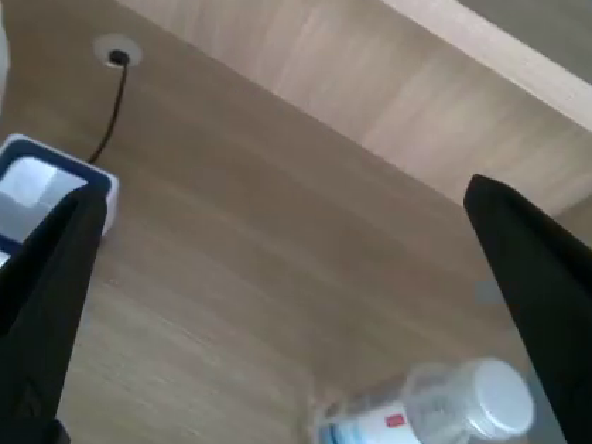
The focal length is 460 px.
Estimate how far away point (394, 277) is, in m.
0.500
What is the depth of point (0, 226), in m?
0.309
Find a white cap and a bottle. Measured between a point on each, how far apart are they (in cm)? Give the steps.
White cap: at (500, 403), depth ≈ 23.0 cm
Bottle: at (461, 409), depth ≈ 23.9 cm
Difference in the image plane ≈ 1.7 cm
Depth difference = 23.9 − 23.0 = 0.9 cm
Straight-line distance = √(difference in the image plane² + depth difference²) = √(1.7² + 0.9²) = 1.9 cm
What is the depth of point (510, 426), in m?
0.226
